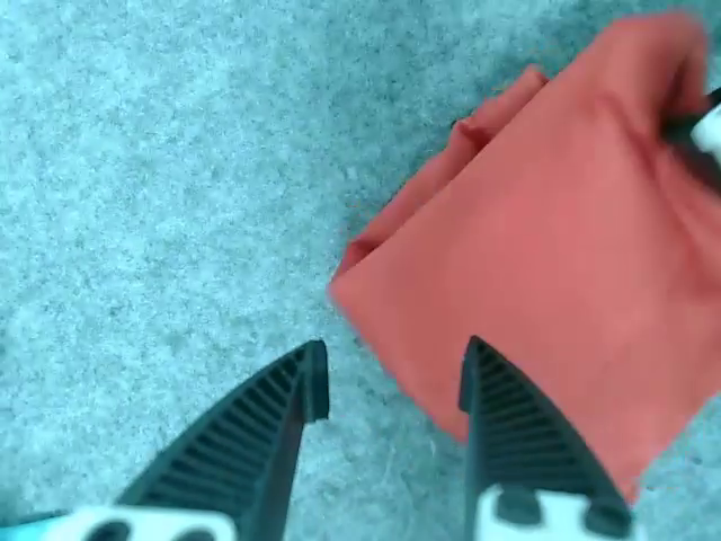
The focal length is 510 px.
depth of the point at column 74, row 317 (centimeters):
23.4
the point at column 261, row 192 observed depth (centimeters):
22.6
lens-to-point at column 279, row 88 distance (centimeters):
22.1
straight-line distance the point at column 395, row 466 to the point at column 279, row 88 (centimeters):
17.7
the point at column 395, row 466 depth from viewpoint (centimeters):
23.6
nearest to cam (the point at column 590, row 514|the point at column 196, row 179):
point at column 590, row 514
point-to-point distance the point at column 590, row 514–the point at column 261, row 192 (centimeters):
18.4
